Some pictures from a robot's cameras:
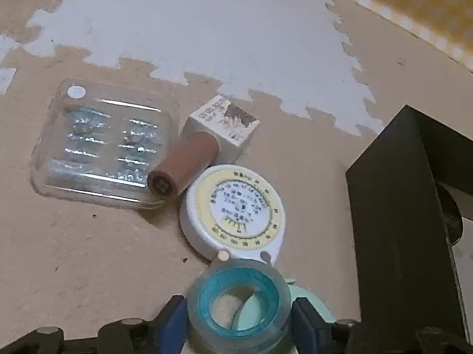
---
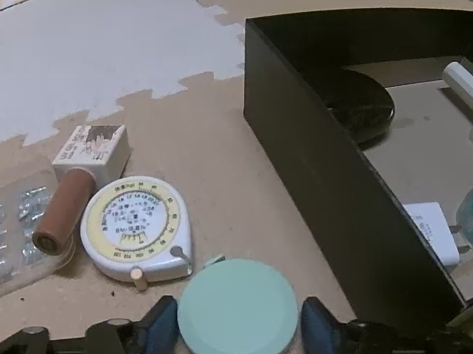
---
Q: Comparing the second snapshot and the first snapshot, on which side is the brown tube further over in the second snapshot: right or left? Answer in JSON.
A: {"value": "left"}
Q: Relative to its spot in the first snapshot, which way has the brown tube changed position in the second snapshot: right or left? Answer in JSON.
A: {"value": "left"}
